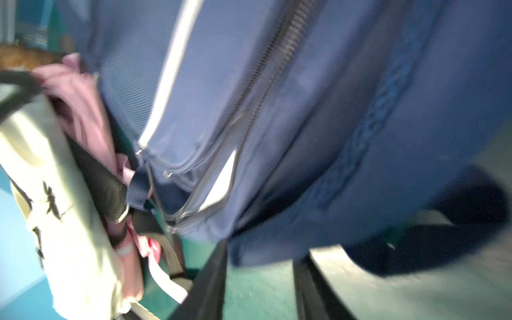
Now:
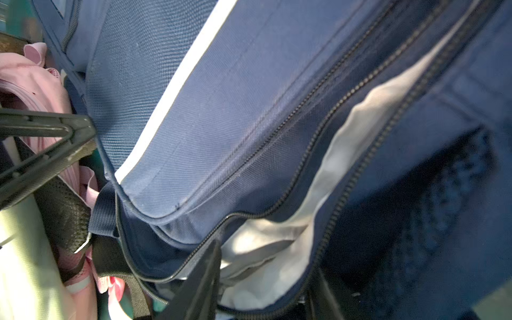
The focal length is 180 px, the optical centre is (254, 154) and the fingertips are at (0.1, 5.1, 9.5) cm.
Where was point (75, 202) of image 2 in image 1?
[114, 180]
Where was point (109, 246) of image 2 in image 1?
[144, 217]
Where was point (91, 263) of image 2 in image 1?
[132, 233]
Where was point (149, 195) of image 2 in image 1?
[172, 149]
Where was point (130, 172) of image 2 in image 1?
[153, 134]
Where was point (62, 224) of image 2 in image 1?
[107, 199]
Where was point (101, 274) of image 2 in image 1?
[140, 233]
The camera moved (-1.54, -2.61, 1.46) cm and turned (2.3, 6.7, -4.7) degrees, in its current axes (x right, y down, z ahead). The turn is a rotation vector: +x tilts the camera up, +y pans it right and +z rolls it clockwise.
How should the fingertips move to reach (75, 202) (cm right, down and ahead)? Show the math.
In image 1: (114, 180)
Lens distortion: small
With the camera's turn undone = (114, 180) rotated by (-2.3, -6.7, 4.7) degrees = (73, 177)
Parallax in y = 177 - 202 = -25 px
Pixels from centre = 177 - 154 = 23 px
Depth = (focal length * move down - pixels from centre * move ahead) / parallax = (180 * (-2.61) - 23 * 1.46) / (-25) = (-469.8 - 33.58) / (-25) = -503.38 / (-25) = 20.1 cm
Right of the camera: about -20.2 cm
Down from the camera: about 5.0 cm
Offset = (right, down, depth) - fingertips = (-20.2, 5.0, 20.1) - (0.1, 5.1, 9.5) = (-20.3, -0.1, 10.6) cm
Would closing now pinch that exact spot? no
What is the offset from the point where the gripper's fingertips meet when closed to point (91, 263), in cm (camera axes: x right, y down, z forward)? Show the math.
In image 1: (132, 233)
Lens distortion: small
With the camera's turn undone = (132, 233) rotated by (-2.3, -6.7, 4.7) degrees = (88, 238)
Parallax in y = 238 - 263 = -25 px
Pixels from centre = 238 - 154 = 84 px
Depth = (focal length * move down - pixels from centre * move ahead) / parallax = (180 * (-2.61) - 84 * 1.46) / (-25) = (-469.8 - 122.64) / (-25) = -592.44 / (-25) = 23.7 cm
Right of the camera: about -21.7 cm
Down from the camera: about 13.5 cm
Offset = (right, down, depth) - fingertips = (-21.7, 13.5, 23.7) - (0.1, 5.1, 9.5) = (-21.8, 8.4, 14.2) cm
Would closing now pinch that exact spot? no
